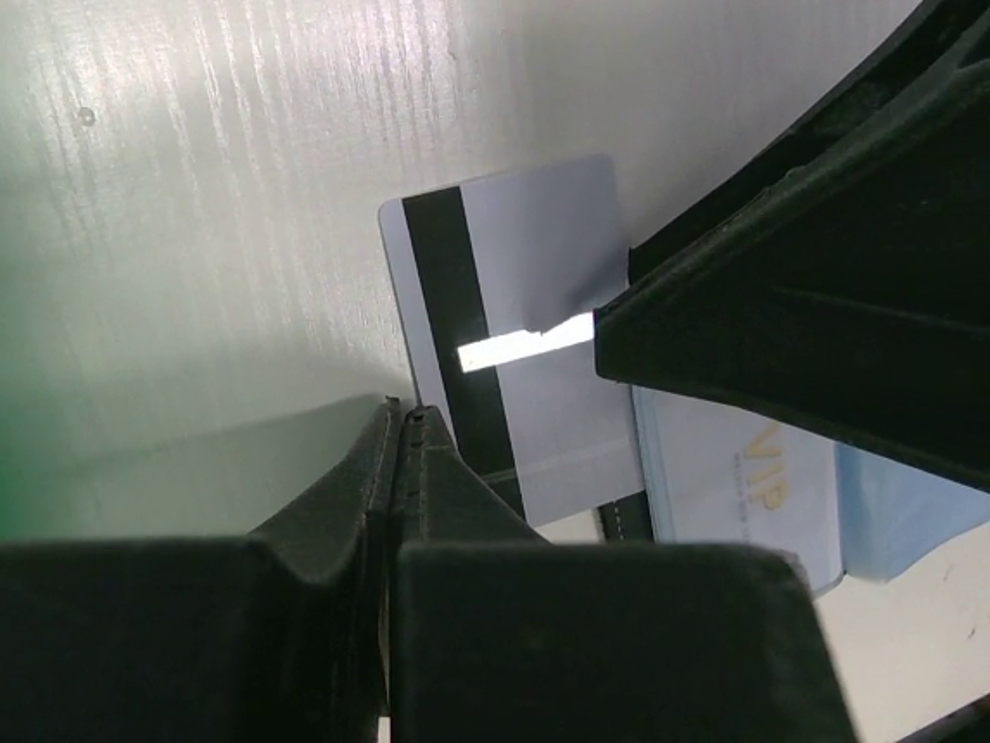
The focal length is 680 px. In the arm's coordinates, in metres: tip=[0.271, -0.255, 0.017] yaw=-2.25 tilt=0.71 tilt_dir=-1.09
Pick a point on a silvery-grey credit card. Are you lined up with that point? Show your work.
Silvery-grey credit card: at (501, 260)
Going straight down, the gripper lands at: (408, 415)
Error right in the picture ≈ 0.021 m
Error up in the picture ≈ 0.035 m
Picture right, in the arm's axes = (cos(yaw), sin(yaw)) = (cos(-2.25), sin(-2.25)) = (-0.628, -0.778)
Picture up, in the arm's axes = (-sin(yaw), cos(yaw)) = (0.778, -0.628)
Move = error right * picture right + error up * picture up = 0.021 * (-0.628, -0.778) + 0.035 * (0.778, -0.628) = (0.014, -0.038) m
New position = tip + move = (0.271, -0.255) + (0.014, -0.038) = (0.285, -0.293) m
Length of the move = sqrt(0.014^2 + (-0.038)^2) = 0.040 m
Lined up (within 0.02 m)? 0.040 >= 0.02, so no
